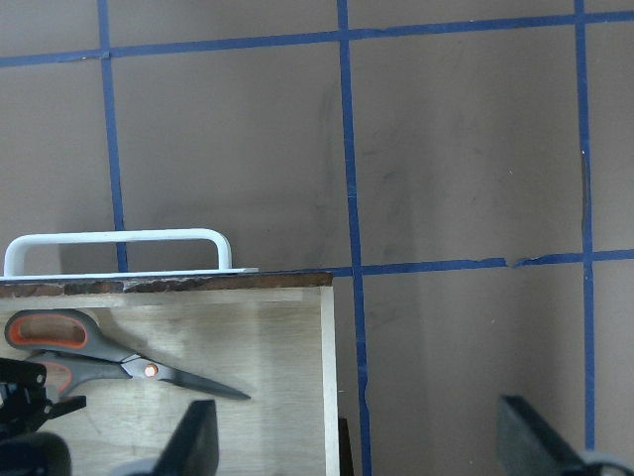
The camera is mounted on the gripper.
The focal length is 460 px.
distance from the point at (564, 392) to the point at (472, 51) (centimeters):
37
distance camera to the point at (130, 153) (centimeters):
47
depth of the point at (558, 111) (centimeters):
47
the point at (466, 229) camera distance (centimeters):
47
